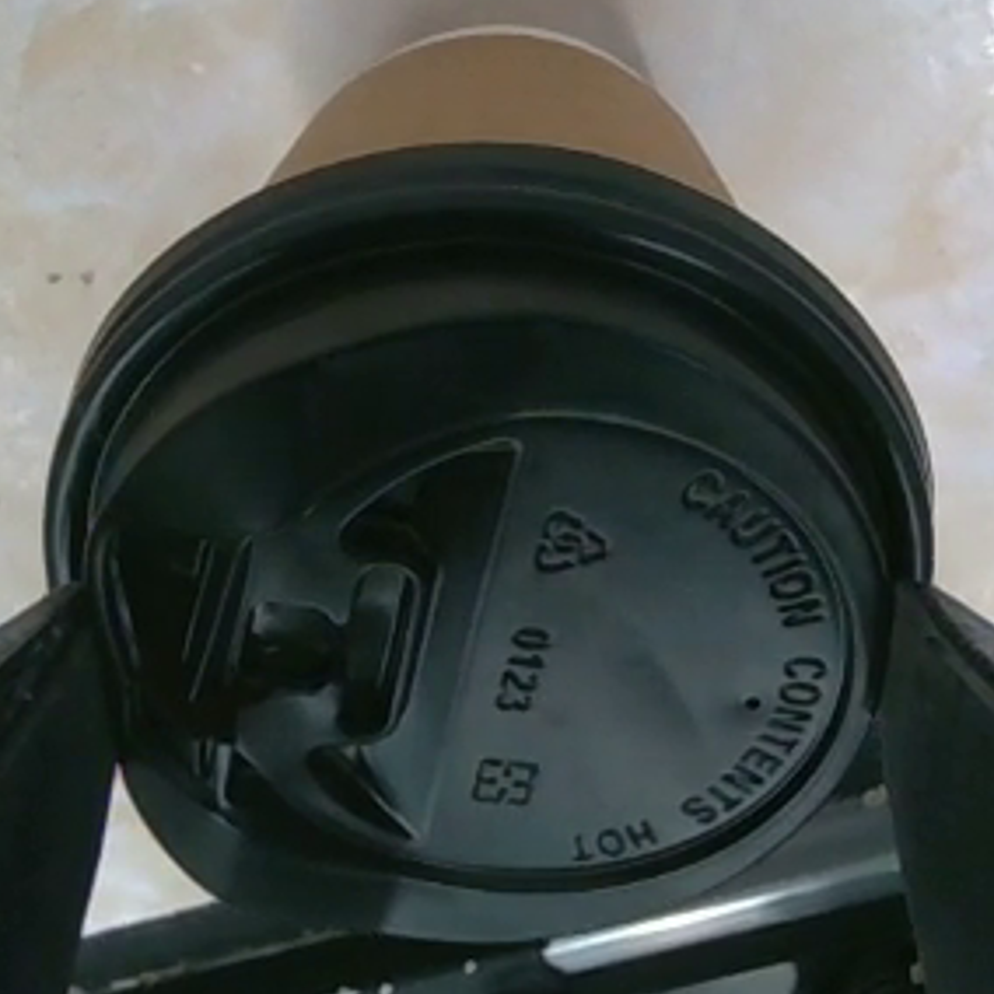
depth reading for the black lid = 13.1 cm
width (the black lid) = 8.2 cm
